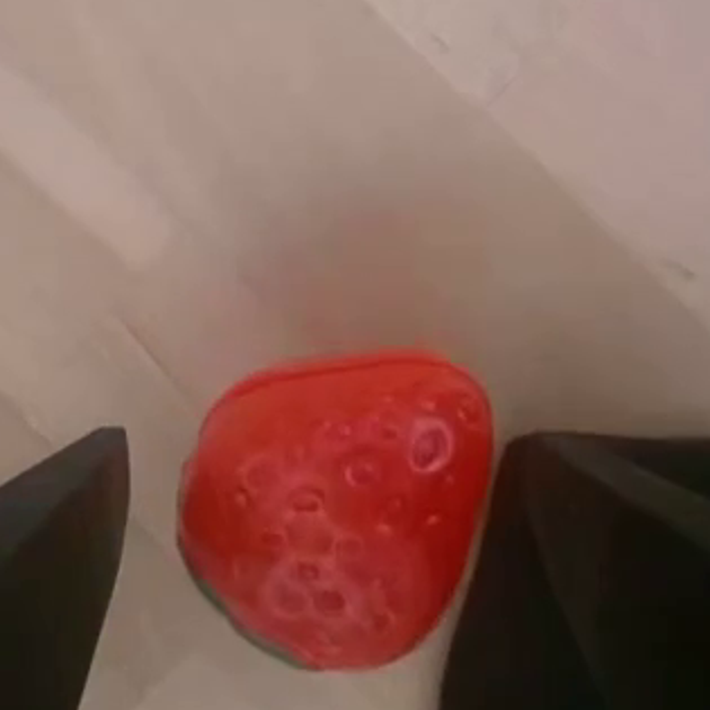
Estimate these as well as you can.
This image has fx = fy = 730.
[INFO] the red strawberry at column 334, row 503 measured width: 4.3cm
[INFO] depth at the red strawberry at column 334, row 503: 9.5cm
